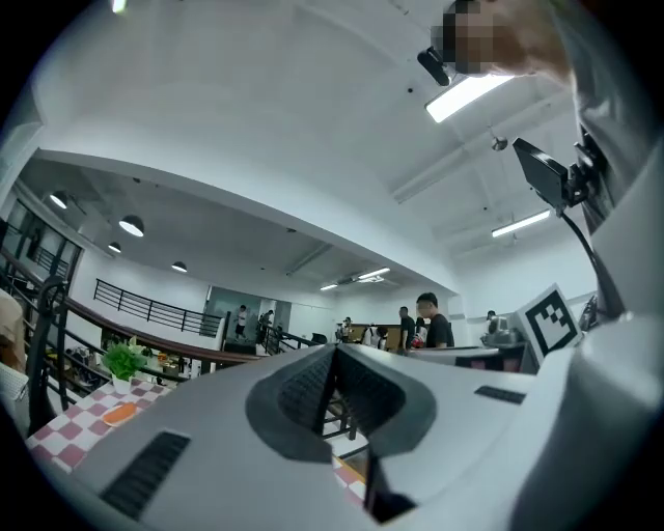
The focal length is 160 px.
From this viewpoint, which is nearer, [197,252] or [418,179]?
[418,179]

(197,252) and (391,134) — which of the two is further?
(197,252)

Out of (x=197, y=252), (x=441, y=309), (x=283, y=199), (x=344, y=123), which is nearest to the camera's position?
(x=283, y=199)

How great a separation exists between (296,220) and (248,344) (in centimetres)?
652.6

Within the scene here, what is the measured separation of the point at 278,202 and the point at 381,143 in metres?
1.830

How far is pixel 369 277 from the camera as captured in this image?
4852 millimetres

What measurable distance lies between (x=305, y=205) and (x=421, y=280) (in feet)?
7.683

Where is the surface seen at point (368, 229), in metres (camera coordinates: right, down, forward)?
(0.441, -0.468, 1.898)

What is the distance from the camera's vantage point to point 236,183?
1.105 m

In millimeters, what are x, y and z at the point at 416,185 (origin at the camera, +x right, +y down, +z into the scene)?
(1400, -1387, 2286)

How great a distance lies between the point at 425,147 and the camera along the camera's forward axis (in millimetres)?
1806

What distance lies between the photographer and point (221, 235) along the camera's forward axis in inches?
167.57

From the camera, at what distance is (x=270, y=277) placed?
248.67 inches

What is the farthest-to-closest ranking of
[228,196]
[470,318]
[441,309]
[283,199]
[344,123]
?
[441,309] → [470,318] → [344,123] → [283,199] → [228,196]

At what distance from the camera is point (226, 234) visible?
4.213 metres

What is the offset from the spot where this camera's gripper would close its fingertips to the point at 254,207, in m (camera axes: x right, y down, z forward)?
(-0.691, -0.568, 1.118)

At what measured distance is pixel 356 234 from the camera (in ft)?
5.689

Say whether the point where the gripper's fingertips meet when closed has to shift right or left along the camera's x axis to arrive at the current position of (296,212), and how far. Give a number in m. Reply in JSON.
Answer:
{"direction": "left", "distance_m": 0.349}

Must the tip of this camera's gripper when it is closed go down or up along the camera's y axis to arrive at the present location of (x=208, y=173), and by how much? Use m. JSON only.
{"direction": "up", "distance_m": 0.827}

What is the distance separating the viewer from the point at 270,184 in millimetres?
1292

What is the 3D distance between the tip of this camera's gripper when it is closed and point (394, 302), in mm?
5791

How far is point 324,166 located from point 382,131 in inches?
39.83

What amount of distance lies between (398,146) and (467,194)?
1.632 metres

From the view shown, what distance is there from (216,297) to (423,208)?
749.6cm

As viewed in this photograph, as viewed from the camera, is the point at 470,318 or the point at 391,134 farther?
the point at 470,318

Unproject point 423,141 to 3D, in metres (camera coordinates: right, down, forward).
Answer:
(1.313, -1.832, 1.727)

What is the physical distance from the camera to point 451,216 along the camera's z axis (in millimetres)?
2850
